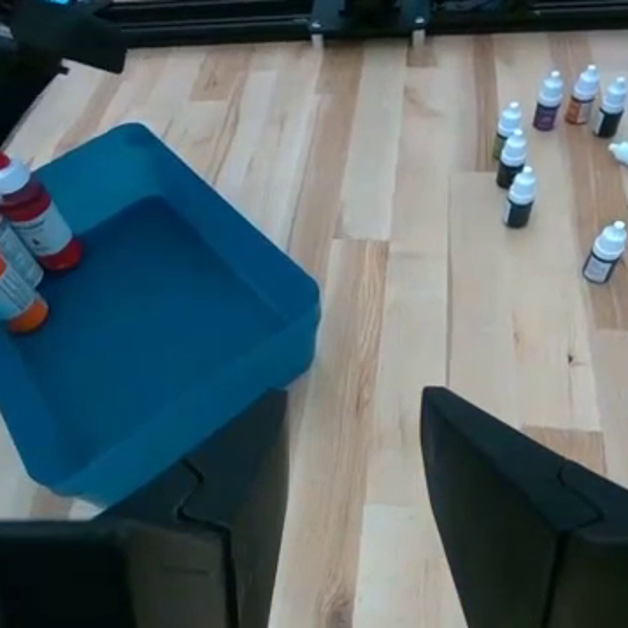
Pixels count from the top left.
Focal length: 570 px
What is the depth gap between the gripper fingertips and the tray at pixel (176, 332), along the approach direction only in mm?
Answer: Approx. 284 millimeters.
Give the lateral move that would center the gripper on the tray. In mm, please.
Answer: Maybe 105 millimeters left.
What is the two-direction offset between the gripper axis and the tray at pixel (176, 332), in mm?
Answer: Go 105 millimeters left and 94 millimeters down.
